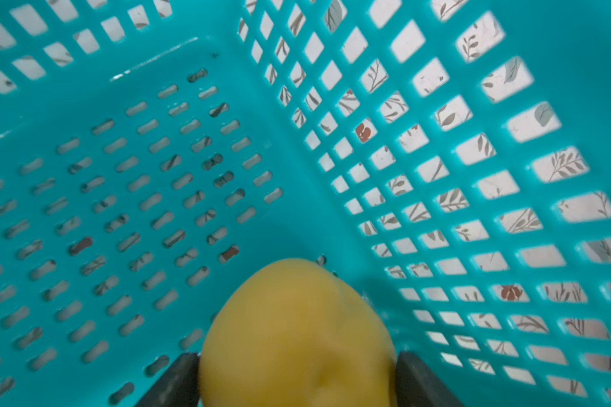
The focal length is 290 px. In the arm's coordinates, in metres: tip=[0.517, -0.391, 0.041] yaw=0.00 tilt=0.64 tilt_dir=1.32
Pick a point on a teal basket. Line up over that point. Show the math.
Teal basket: at (581, 79)
Spot straight below the gripper: (295, 370)
Offset right in the image ≈ 0.044 m
Offset up in the image ≈ 0.066 m
Image right, in the arm's axes = (cos(yaw), sin(yaw)) = (cos(0.00), sin(0.00)) = (1.000, 0.000)
Image up, in the arm's axes = (-sin(yaw), cos(yaw)) = (0.000, 1.000)
Move = offset right × image right + offset up × image up = 0.044 × (1.000, 0.000) + 0.066 × (0.000, 1.000) = (0.044, 0.066) m
New position = tip + move = (0.517, -0.391) + (0.044, 0.066) = (0.561, -0.325) m
Length of the move = √(0.044² + 0.066²) = 0.079 m
Lined up already (within 0.02 m)? 0.079 ≥ 0.02, so no
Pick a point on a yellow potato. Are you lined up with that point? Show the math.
Yellow potato: at (292, 305)
Spot straight below the gripper: (295, 370)
Offset right in the image ≈ -0.004 m
Offset up in the image ≈ 0.022 m
Image right, in the arm's axes = (cos(yaw), sin(yaw)) = (cos(0.00), sin(0.00)) = (1.000, 0.000)
Image up, in the arm's axes = (-sin(yaw), cos(yaw)) = (0.000, 1.000)
Move = offset right × image right + offset up × image up = -0.004 × (1.000, 0.000) + 0.022 × (0.000, 1.000) = (-0.004, 0.022) m
New position = tip + move = (0.517, -0.391) + (-0.004, 0.022) = (0.513, -0.369) m
Length of the move = √((-0.004)² + 0.022²) = 0.022 m
Lined up (within 0.02 m)? 0.022 ≥ 0.02, so no
